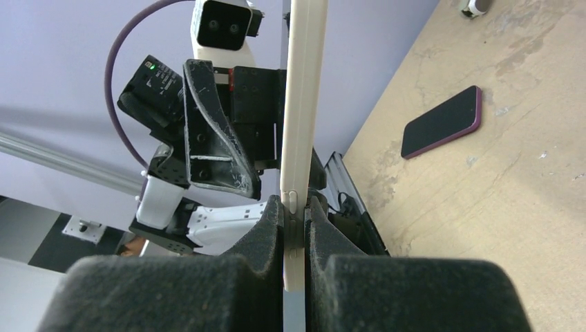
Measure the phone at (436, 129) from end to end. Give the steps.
Physical size ≈ 14.4 cm
Endpoints: (401, 150), (481, 103)
Size in pixels = √((481 − 401)² + (150 − 103)²) = 93 px
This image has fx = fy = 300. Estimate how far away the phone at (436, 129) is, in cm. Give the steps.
Depth = focal length × physical size / size in pixels = 300 × 14.4 / 93 = 46.5 cm
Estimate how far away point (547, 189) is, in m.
0.29
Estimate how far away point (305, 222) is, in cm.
10.6
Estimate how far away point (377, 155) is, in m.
0.59
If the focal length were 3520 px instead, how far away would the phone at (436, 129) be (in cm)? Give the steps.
Depth = focal length × physical size / size in pixels = 3520 × 14.4 / 93 = 545.0 cm
